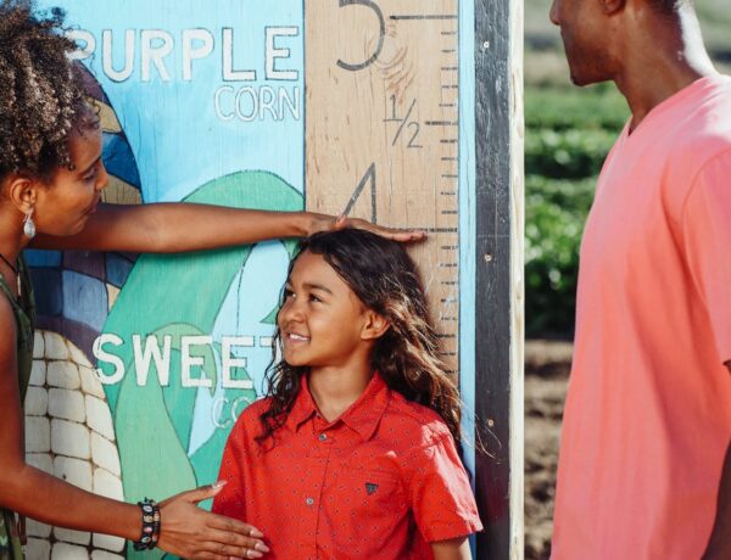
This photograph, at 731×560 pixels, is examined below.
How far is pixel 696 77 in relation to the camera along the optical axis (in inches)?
79.5

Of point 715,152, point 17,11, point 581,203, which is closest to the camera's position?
point 715,152

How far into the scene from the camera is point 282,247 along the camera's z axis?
2.98 m

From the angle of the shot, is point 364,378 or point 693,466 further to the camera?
point 364,378

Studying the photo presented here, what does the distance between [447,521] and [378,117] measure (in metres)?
0.98

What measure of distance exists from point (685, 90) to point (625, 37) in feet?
0.56

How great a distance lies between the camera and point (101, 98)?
3.04m

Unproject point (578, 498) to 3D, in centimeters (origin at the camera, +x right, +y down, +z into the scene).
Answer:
(37, 38, 209)

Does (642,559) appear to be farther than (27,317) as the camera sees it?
No

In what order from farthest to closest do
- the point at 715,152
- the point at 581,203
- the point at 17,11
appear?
the point at 581,203 > the point at 17,11 > the point at 715,152

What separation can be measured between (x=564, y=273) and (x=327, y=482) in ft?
21.4

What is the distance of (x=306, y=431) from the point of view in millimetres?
2770

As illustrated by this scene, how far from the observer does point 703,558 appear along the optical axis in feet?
6.02

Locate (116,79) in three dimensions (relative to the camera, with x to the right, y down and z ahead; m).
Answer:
(-0.63, -0.51, 3.03)

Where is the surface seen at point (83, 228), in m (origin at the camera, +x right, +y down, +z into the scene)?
(-0.66, -0.12, 2.81)

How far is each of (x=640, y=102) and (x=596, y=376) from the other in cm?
49

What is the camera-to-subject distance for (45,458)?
309 cm

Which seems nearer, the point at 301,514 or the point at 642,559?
the point at 642,559

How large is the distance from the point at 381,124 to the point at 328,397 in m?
0.67

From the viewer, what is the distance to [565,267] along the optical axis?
29.3ft

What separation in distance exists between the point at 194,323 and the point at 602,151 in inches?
356

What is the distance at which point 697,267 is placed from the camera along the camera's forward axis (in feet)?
6.06

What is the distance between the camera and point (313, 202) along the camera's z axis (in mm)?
2961
